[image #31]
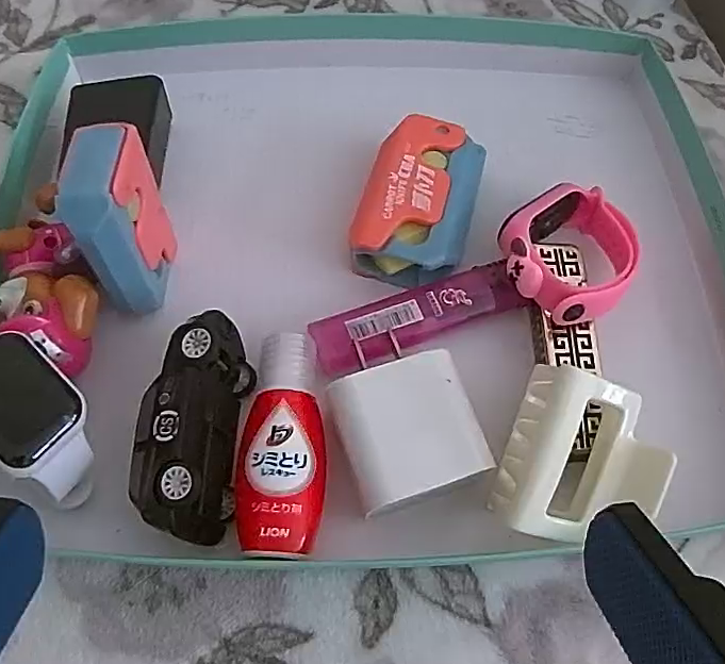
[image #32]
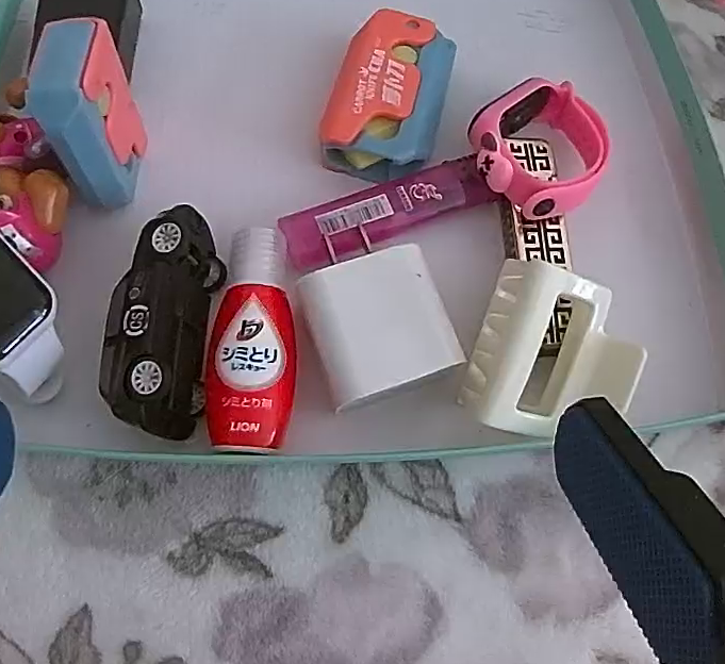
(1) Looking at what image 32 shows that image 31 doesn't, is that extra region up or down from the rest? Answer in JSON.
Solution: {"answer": "down"}
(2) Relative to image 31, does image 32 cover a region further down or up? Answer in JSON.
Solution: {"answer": "down"}
